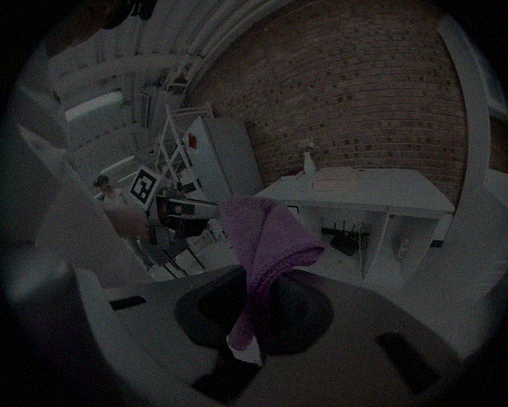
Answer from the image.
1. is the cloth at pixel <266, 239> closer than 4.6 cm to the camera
no
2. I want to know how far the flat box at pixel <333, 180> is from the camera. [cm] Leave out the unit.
60.5
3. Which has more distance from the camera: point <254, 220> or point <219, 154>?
point <219, 154>
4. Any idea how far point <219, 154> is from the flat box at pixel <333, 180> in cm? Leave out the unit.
100.5
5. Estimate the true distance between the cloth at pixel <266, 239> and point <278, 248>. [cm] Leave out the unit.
1.3
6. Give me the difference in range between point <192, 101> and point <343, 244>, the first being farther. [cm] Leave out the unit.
67.4
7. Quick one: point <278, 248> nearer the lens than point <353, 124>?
yes
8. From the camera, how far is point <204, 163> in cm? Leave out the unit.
120.8
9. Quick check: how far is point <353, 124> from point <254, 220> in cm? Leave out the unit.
120.5
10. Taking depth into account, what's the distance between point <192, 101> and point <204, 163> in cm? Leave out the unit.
178.4
